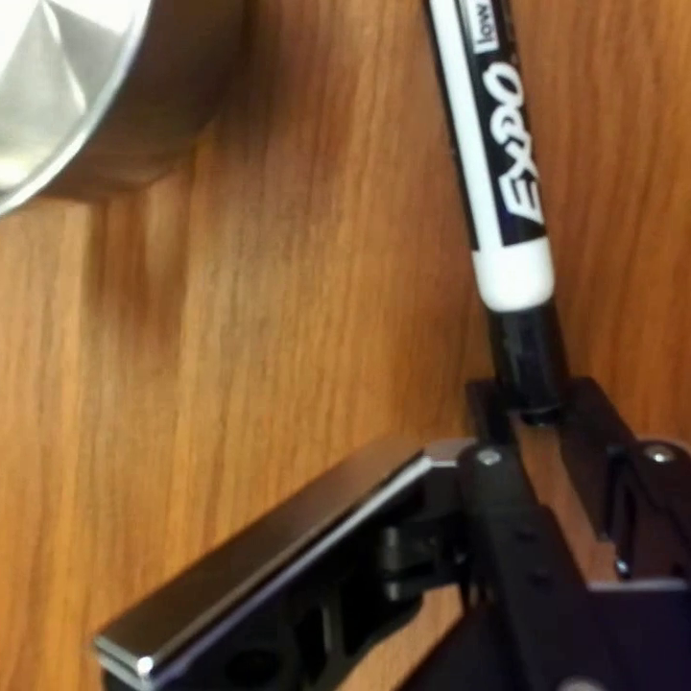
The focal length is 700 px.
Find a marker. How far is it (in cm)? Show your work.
Pixel: (519, 265)
Endpoints: (466, 213), (541, 199)
Size in pixels = sqrt((541 - 466)^2 + (213 - 199)^2) = 76 px
Actual size: about 1.5 cm
Depth = focal length * actual size / size in pixels = 700 * 1.5 / 76 = 13.8 cm
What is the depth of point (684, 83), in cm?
15.5
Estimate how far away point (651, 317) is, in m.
0.17
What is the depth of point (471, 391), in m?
0.16
